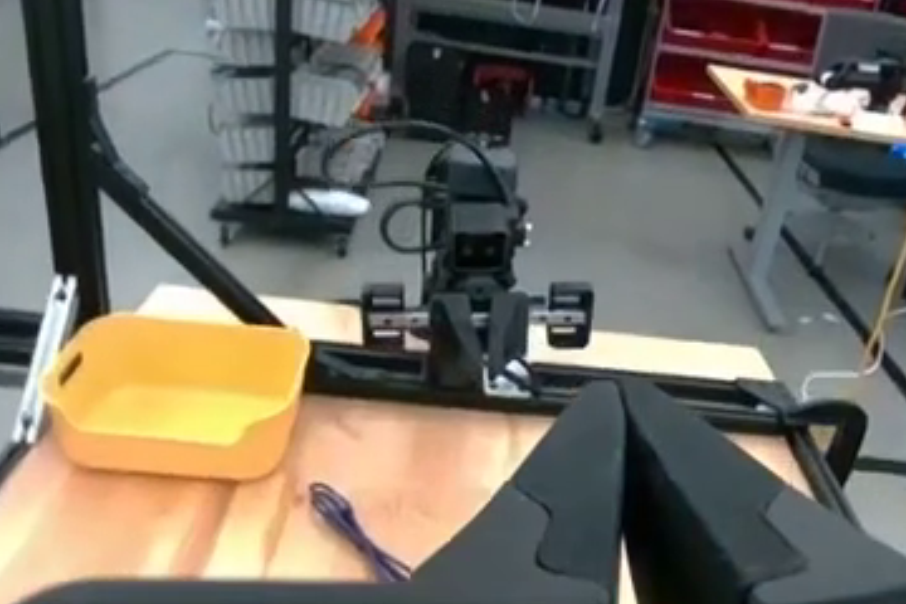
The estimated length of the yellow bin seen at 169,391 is 205 mm.
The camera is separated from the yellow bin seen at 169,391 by 745 mm.
